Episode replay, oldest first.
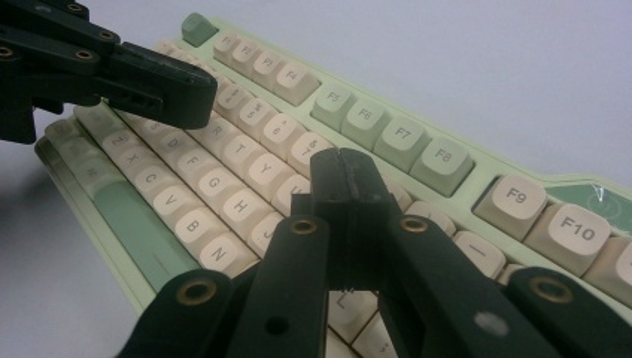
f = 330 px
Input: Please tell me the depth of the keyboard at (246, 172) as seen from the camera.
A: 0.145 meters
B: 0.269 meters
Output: A
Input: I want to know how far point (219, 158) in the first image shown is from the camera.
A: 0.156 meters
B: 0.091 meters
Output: A
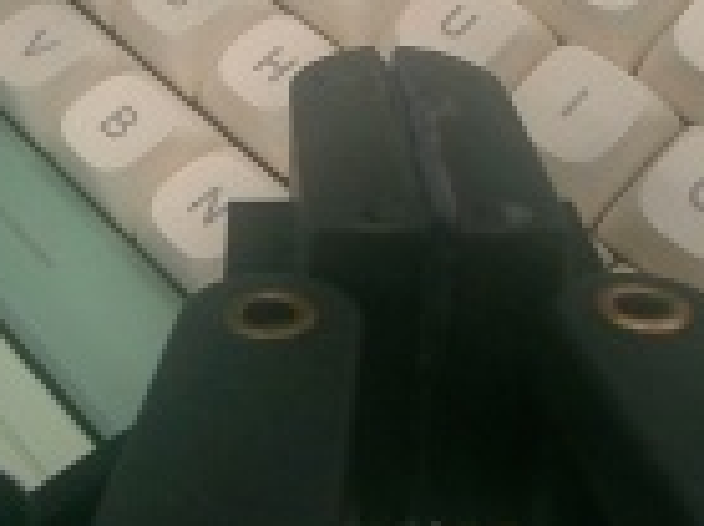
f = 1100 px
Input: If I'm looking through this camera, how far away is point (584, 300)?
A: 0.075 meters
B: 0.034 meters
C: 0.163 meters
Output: A
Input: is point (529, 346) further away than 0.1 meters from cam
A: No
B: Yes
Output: A
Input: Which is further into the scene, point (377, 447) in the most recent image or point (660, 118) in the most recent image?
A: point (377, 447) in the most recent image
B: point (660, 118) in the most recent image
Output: B
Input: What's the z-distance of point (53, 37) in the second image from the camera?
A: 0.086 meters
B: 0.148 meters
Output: B
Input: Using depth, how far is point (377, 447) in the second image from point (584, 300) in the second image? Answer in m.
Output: 0.019 meters.
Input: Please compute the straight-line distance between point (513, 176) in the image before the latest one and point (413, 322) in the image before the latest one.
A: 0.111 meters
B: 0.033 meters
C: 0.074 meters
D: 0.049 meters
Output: C
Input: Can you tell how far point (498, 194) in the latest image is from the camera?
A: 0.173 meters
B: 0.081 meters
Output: B
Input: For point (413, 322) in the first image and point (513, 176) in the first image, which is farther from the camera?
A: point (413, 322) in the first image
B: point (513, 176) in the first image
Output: B
